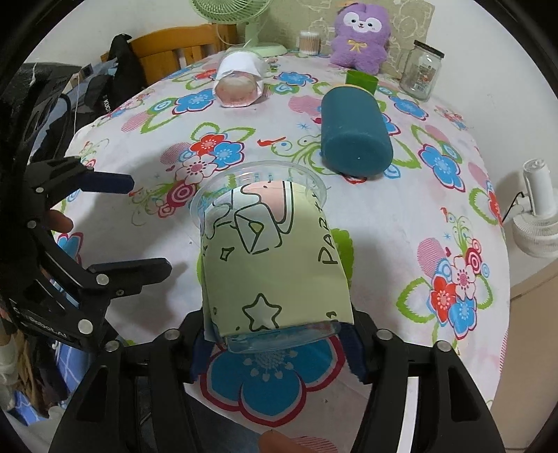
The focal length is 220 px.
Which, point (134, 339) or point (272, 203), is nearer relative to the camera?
point (272, 203)

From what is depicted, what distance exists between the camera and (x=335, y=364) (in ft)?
0.378

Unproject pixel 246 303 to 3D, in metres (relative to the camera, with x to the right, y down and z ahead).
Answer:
(-0.011, 0.022, 0.071)

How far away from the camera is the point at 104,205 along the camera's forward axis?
172mm

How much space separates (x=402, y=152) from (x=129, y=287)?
295 millimetres

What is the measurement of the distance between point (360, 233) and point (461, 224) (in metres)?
0.135

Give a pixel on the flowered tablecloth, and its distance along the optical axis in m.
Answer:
[400, 216], 0.170 m

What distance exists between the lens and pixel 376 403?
1.64 inches

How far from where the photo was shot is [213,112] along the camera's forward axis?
24.8 centimetres

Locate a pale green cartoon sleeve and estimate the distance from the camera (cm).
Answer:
[272, 262], 7.6 cm

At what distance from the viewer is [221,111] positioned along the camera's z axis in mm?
249

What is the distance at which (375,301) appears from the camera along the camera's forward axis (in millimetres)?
135

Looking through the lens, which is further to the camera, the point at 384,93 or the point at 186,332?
the point at 384,93

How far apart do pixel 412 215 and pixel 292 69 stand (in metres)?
0.389

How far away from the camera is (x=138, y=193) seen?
0.178 metres

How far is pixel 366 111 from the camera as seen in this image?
0.161 meters

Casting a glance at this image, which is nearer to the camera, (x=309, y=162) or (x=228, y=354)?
(x=228, y=354)

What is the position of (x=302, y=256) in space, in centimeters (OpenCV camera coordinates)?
(0.9, 0.7, 7.9)

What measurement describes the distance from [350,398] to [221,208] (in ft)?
0.444
